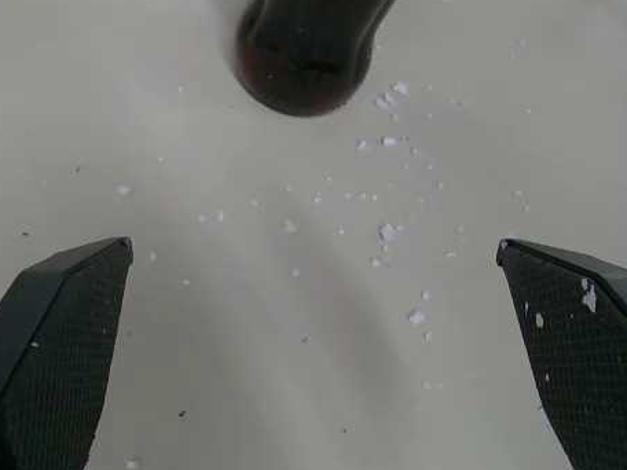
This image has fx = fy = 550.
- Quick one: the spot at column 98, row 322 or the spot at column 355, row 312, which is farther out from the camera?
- That would be the spot at column 355, row 312.
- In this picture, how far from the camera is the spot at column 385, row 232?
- It's roughly 20.9 centimetres from the lens.
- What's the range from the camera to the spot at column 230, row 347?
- The depth is 16.9 centimetres.
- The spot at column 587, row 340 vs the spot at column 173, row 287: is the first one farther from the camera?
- Nope
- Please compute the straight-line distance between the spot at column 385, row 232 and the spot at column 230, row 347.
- They're about 7.5 centimetres apart.
